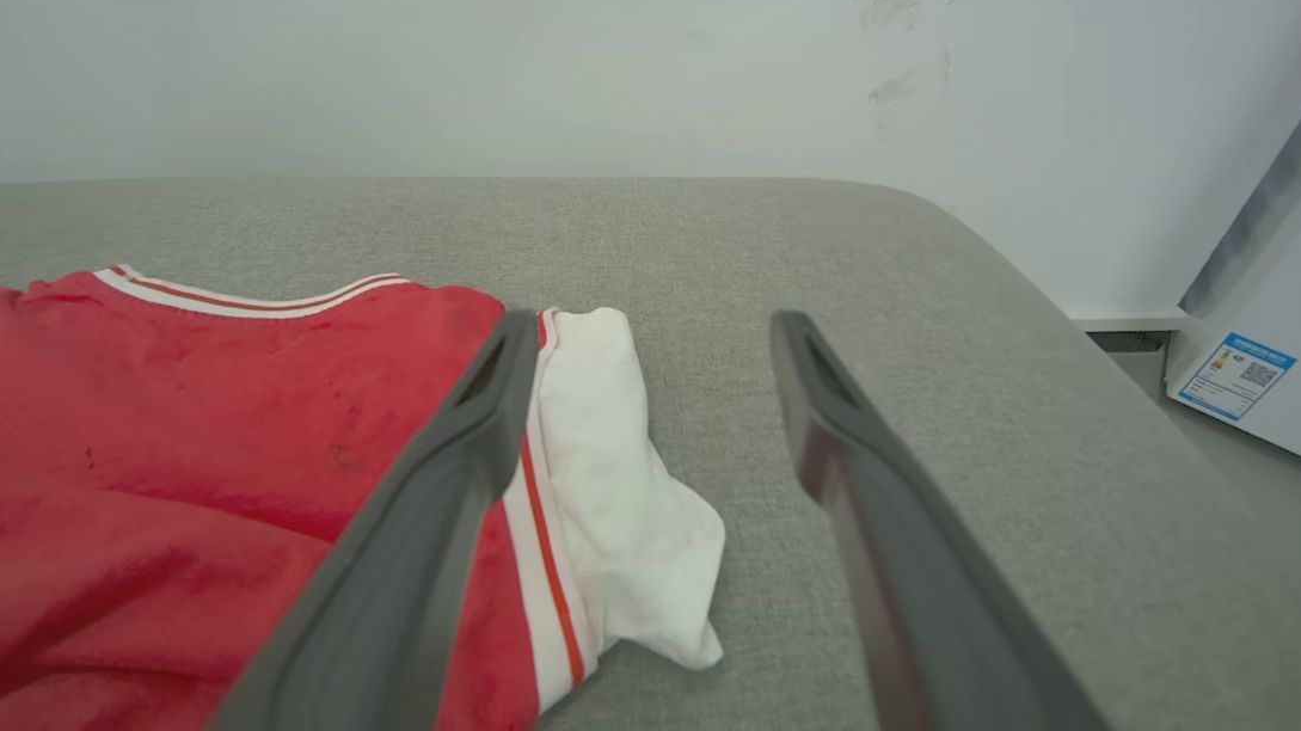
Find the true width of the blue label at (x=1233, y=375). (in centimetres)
It's about 11.3 centimetres across.

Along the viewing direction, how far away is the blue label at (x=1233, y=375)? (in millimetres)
708 millimetres or so.

